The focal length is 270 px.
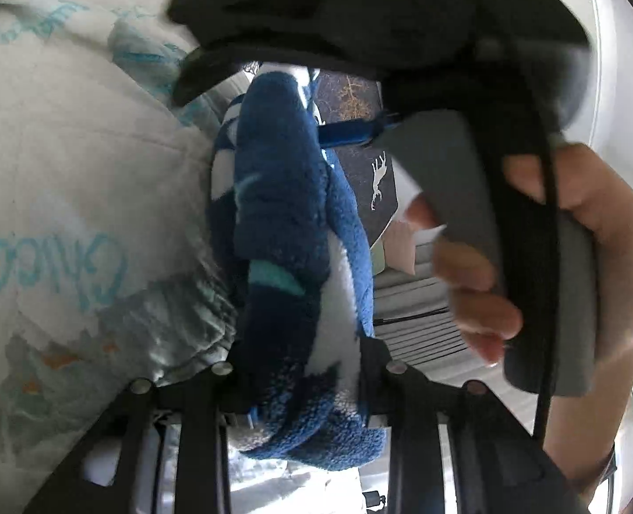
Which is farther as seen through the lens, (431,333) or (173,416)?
(431,333)

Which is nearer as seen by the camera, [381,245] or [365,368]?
[365,368]

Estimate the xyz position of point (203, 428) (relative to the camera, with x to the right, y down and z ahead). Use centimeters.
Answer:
(-3.0, 4.7, 5.9)

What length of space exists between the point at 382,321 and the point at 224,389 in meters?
1.604

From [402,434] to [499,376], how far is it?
5.413ft

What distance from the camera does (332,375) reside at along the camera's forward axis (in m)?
0.090

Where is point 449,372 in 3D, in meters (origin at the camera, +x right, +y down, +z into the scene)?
(0.741, 0.644, 1.288)

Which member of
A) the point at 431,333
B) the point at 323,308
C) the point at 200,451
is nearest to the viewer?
the point at 200,451

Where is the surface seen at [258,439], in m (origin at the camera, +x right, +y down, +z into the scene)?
(-0.021, 0.066, 0.081)

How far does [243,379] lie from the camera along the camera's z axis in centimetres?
8.4

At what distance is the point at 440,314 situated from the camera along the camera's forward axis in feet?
4.929

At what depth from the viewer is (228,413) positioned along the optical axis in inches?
2.78

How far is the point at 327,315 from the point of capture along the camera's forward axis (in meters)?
0.098

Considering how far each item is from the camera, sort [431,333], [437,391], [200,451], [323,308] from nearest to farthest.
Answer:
[200,451]
[437,391]
[323,308]
[431,333]

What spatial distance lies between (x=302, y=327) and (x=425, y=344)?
155.0 centimetres

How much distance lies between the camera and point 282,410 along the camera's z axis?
0.082 m

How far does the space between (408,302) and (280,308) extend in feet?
5.406

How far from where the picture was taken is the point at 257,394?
0.265 ft

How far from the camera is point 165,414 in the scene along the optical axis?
66 mm

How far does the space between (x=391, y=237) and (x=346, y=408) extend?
1.567 m

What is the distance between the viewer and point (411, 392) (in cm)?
7.2

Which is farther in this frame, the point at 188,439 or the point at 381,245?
the point at 381,245

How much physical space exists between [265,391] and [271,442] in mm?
23
